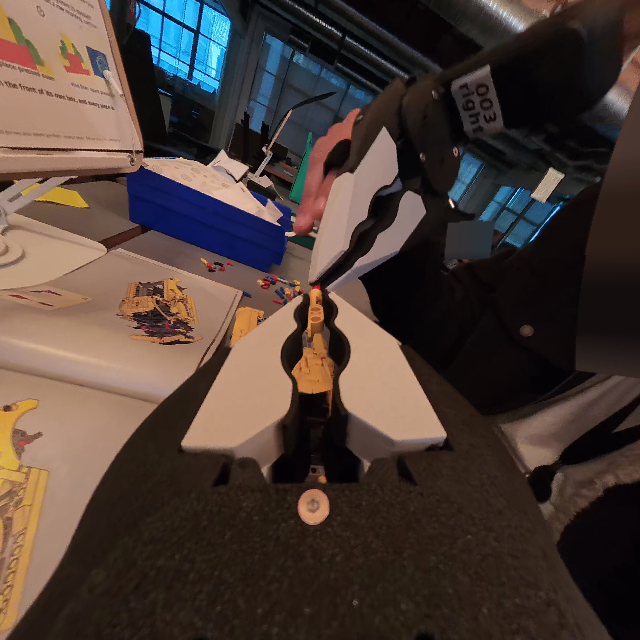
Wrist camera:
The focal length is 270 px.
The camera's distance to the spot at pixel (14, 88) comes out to 21.3 centimetres.
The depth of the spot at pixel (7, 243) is 31.0 centimetres.
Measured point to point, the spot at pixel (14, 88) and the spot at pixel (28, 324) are 18.7 centimetres apart.
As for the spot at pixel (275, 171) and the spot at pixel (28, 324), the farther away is the spot at pixel (275, 171).
